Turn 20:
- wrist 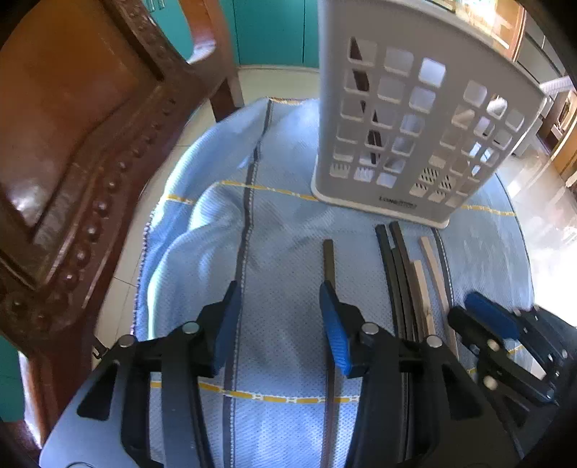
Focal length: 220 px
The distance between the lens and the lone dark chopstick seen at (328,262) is 15.8 centimetres.
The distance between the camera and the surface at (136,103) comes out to 9.9 centimetres.
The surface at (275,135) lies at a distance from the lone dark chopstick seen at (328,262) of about 14.2 centimetres.
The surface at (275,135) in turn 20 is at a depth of 21.6 centimetres.
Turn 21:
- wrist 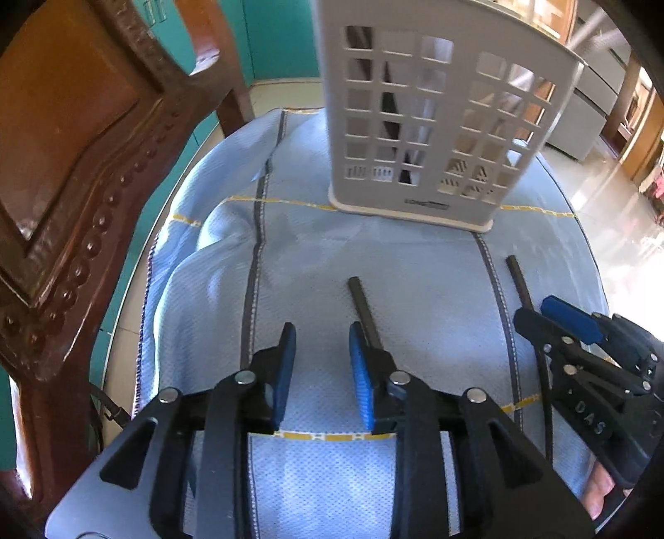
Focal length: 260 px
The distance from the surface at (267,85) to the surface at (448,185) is 148.7 centimetres.
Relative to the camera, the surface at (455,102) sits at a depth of 9.8 centimetres.
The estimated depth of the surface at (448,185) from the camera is 15.0 centimetres.
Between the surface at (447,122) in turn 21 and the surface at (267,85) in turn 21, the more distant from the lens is the surface at (267,85) in turn 21.
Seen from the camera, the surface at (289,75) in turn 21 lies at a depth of 116.1 centimetres.
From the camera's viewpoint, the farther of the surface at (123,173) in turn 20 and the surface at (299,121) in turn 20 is the surface at (299,121) in turn 20.
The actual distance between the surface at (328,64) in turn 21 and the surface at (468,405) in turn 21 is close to 14.8 centimetres.
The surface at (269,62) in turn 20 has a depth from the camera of 110.1 centimetres.
